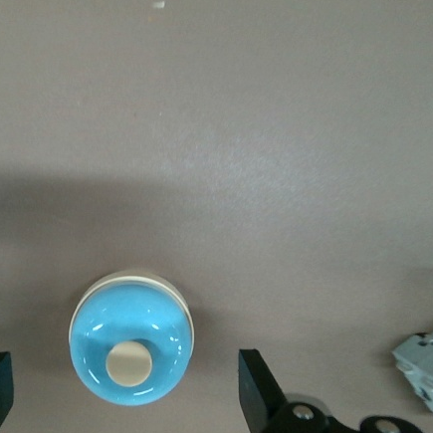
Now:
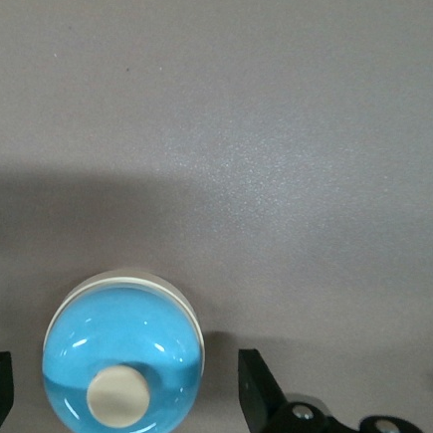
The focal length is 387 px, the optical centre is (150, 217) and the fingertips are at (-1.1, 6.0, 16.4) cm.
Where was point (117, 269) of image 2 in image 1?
[127, 269]
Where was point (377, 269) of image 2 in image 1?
[331, 270]
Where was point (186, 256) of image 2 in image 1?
[181, 259]
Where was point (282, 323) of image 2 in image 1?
[255, 312]
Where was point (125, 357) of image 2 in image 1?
[133, 336]
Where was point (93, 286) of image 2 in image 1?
[108, 283]
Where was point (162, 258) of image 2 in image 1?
[162, 261]
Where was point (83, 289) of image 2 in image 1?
[100, 285]
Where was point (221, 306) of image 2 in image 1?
[207, 299]
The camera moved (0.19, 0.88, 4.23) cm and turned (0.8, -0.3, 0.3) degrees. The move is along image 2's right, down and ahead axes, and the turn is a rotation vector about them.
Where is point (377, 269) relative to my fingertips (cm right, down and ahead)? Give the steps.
In image 1: (331, 270)
Lens distortion: small
Without the rotation = (331, 270) rotated by (-0.8, 0.3, -0.3) degrees = (334, 275)
Disparity in x = 334 - 377 = -43 px
Pixels from centre = 334 - 150 = 184 px
Depth = (focal length * move right - pixels from centre * move ahead) / disparity = (387 * 0.19 - 184 * 4.23) / (-43) = (73.53 - 778.32) / (-43) = -704.79 / (-43) = 16.4 cm
Right of the camera = (x - centre x) * depth / focal length = (377 - 150) * 16.4 / 387 = 9.6 cm
Down from the camera = (y - centre y) * depth / focal length = (269 - 217) * 16.4 / 387 = 2.2 cm
From the fingertips = (right, down, depth) - fingertips = (9.6, 2.2, 16.4) - (-1.1, 6.0, 16.4) = (10.7, -3.8, 0.0) cm
Between the fingers? no
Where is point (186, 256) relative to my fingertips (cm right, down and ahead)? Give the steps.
In image 1: (181, 259)
Lens distortion: small
Without the rotation = (181, 259) rotated by (-0.8, 0.3, -0.3) degrees = (183, 264)
Disparity in y = 264 - 256 = 8 px, too small to triangulate
Depth ~ 15.8 cm
Right of the camera = (x - centre x) * depth / focal length = (186 - 150) * 15.8 / 387 = 1.5 cm
Down from the camera = (y - centre y) * depth / focal length = (256 - 217) * 15.8 / 387 = 1.6 cm
From the fingertips = (right, down, depth) - fingertips = (1.5, 1.6, 15.8) - (-1.1, 6.0, 16.4) = (2.6, -4.4, -0.6) cm
Between the fingers? no
